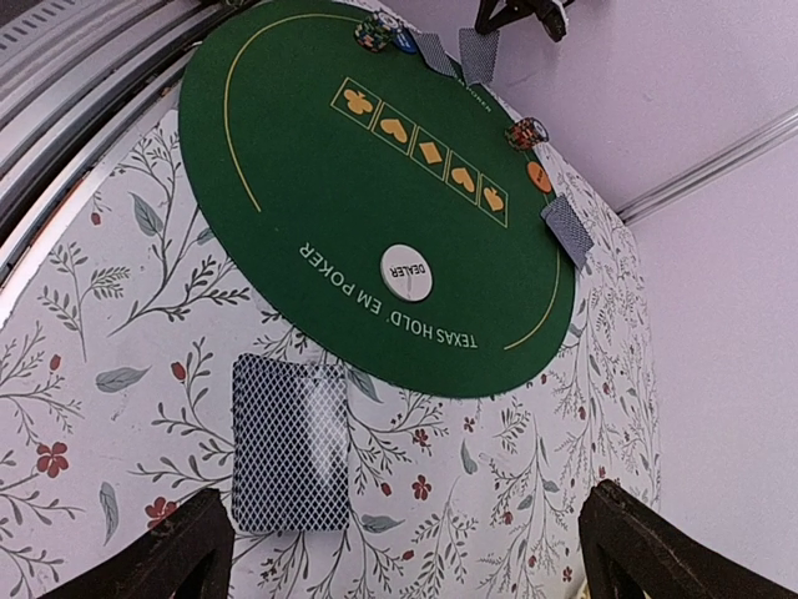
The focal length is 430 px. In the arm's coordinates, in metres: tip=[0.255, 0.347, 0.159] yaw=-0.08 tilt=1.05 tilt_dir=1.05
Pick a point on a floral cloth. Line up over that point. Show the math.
Floral cloth: pixel (126, 333)
Where the gripper would land: (253, 499)
Offset right in the picture ≈ -0.074 m
Offset up in the picture ≈ 0.078 m
Picture right, in the arm's axes = (cos(yaw), sin(yaw)) = (cos(-0.08), sin(-0.08)) = (0.997, -0.080)
Picture up, in the arm's axes = (-sin(yaw), cos(yaw)) = (0.080, 0.997)
Move = offset right × picture right + offset up × picture up = -0.074 × (0.997, -0.080) + 0.078 × (0.080, 0.997) = (-0.068, 0.084) m
Goal = tip + move = (0.255, 0.347) + (-0.068, 0.084) = (0.187, 0.431) m
Distance to move = √((-0.068)² + 0.084²) = 0.108 m
Lined up before moving (within 0.02 m)? 0.108 ≥ 0.02, so no
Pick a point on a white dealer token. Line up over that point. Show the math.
White dealer token: pixel (405, 268)
Where the gripper would land: (253, 499)
Offset right in the picture ≈ 0.109 m
Offset up in the picture ≈ 0.172 m
Picture right, in the arm's axes = (cos(yaw), sin(yaw)) = (cos(-0.08), sin(-0.08)) = (0.997, -0.080)
Picture up, in the arm's axes = (-sin(yaw), cos(yaw)) = (0.080, 0.997)
Move = offset right × picture right + offset up × picture up = 0.109 × (0.997, -0.080) + 0.172 × (0.080, 0.997) = (0.122, 0.163) m
Goal = tip + move = (0.255, 0.347) + (0.122, 0.163) = (0.377, 0.510) m
Distance to move = √(0.122² + 0.163²) = 0.204 m
Lined up before moving (within 0.02 m)? 0.204 ≥ 0.02, so no
